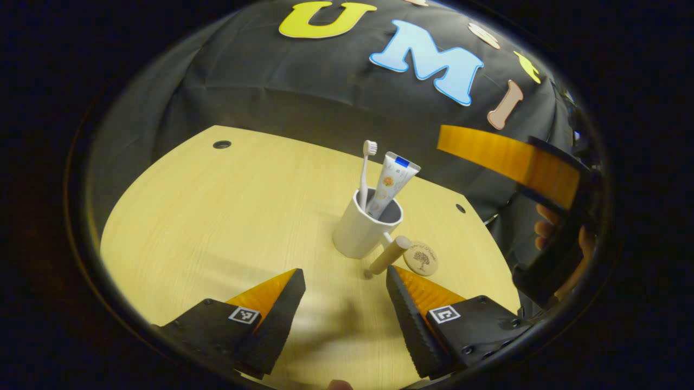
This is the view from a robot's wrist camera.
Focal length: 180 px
Relative to the camera, is the spot at 284,133 farther off than the spot at 463,271? (yes/no)
Answer: Yes.
Relative to the camera, is the spot at 365,125 farther off than the spot at 353,69? (yes/no)
Answer: Yes.
Relative to the camera, is the spot at 296,210 farther off than the spot at 328,153? (yes/no)
Answer: No.
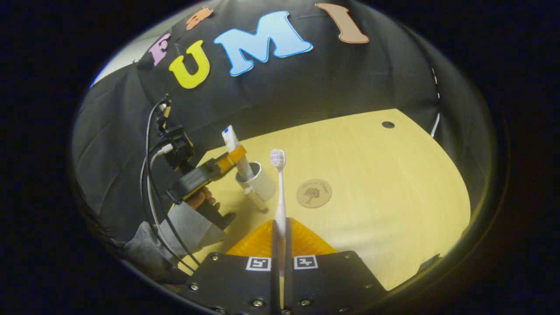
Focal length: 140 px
Relative to the camera, is the spot at 219,84 farther off than the spot at 379,138? (yes/no)
Answer: Yes.
Relative to the camera, is the spot at 258,264 farther off than the spot at 344,219? (yes/no)
Answer: No.
Relative to the camera, is the spot at 311,229 farther off than the spot at 359,129? (yes/no)
Answer: No.
